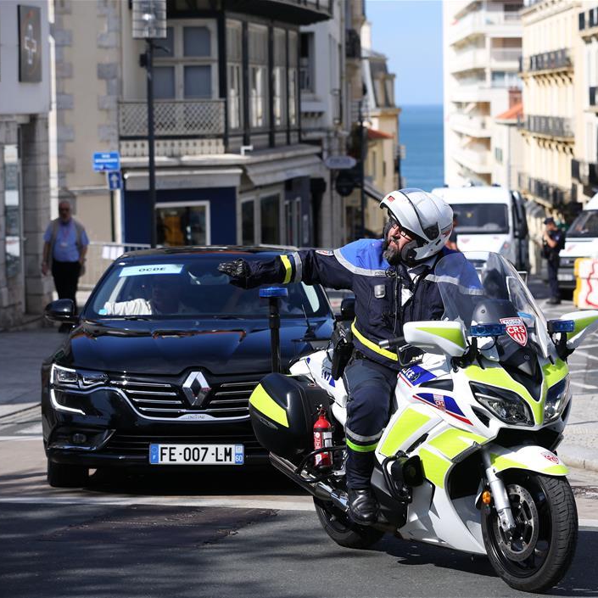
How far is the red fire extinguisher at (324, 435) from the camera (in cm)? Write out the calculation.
Endpoints: (323, 410), (323, 468)
Physical size: about 29.0 cm
Apparent size = 468 - 410 = 58 px
Focal length: about 1460 px
Distance = focal length * physical size / apparent size = 1460 * 29.0 / 58 = 730.0 cm
